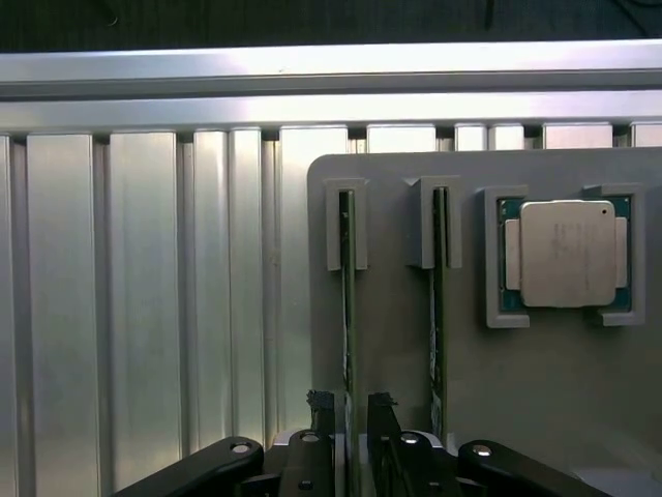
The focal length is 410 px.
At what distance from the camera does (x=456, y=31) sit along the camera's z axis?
1.017 m

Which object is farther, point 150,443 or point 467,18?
point 467,18

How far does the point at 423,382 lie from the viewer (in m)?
0.177

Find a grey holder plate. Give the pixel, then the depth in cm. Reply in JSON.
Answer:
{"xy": [394, 330], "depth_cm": 17.8}

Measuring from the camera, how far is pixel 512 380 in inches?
6.95

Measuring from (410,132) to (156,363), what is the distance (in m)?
0.159

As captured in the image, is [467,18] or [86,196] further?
[467,18]

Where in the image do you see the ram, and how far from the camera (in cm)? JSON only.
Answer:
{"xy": [349, 310], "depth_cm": 16.0}

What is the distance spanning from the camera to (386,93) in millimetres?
188

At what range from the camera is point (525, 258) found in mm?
163

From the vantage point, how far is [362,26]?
40.01 inches

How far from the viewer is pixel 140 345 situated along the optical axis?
0.621 feet

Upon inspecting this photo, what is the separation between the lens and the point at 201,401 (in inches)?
7.45

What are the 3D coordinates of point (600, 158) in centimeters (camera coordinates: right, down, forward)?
(11.8, -4.1, 17.6)

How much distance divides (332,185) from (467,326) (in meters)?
0.084

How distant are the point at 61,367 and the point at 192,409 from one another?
0.065 metres

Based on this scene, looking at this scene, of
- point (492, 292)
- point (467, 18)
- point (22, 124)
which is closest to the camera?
point (492, 292)

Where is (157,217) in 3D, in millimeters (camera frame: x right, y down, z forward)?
(-80, -16, 188)

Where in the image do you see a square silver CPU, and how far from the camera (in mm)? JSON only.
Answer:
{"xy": [567, 254], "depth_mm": 162}

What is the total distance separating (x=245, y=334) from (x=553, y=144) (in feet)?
0.542
